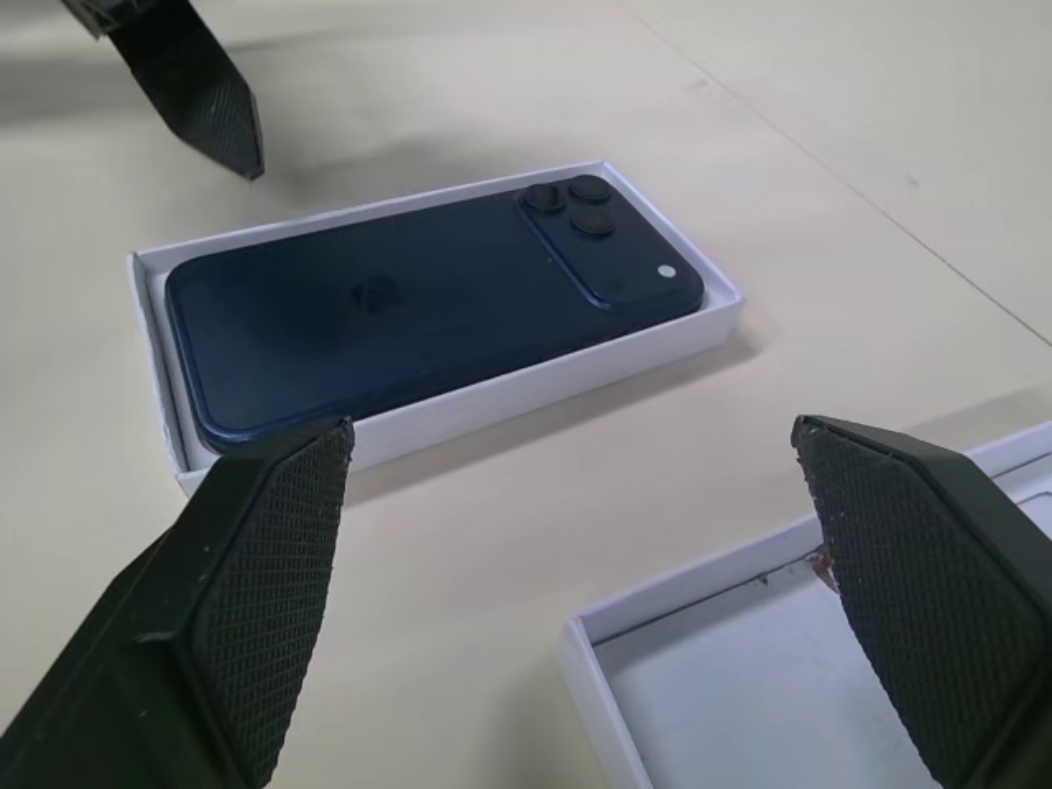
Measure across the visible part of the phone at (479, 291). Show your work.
Actual span ≈ 15.7 cm
Opposite edges: (179, 361), (671, 247)
Span in the image = √((671 - 179)² + (361 - 247)²) = 505 px
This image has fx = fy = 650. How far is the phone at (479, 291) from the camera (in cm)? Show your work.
Depth = focal length × actual span / span in the image = 650 × 15.7 / 505 = 20.2 cm
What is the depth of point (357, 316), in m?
0.191
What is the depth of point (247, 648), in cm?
6.5
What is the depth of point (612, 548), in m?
0.166
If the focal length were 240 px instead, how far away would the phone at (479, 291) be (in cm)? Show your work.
Depth = focal length × actual span / span in the image = 240 × 15.7 / 505 = 7.5 cm
